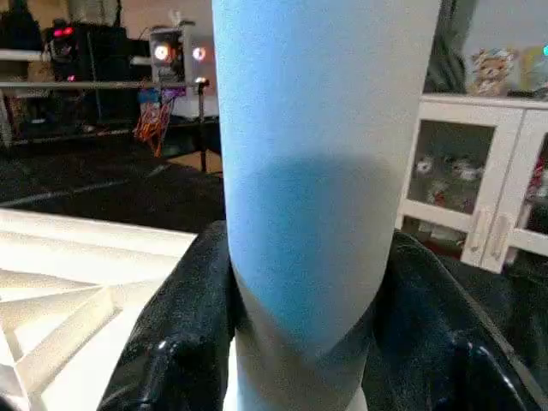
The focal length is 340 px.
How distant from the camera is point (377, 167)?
65 mm

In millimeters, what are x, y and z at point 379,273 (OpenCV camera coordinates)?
(26, 16, 82)

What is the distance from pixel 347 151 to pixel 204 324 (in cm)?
4.3

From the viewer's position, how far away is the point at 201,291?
0.073 m

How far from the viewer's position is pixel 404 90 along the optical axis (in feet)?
0.196

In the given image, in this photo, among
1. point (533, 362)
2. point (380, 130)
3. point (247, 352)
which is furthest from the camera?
point (533, 362)

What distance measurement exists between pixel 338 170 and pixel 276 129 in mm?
14

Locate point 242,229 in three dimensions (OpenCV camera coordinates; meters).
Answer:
(-0.007, 0.005, 0.075)

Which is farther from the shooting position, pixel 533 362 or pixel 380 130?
pixel 533 362

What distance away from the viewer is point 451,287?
0.074m

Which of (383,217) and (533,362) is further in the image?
(533,362)

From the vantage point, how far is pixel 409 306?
2.97 inches

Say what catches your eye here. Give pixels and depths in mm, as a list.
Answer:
- tube [318, 172]: 63 mm

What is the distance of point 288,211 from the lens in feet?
0.219

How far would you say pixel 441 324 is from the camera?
66 mm

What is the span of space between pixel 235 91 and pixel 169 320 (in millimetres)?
46

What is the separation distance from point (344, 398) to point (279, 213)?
64mm

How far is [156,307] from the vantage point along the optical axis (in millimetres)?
70
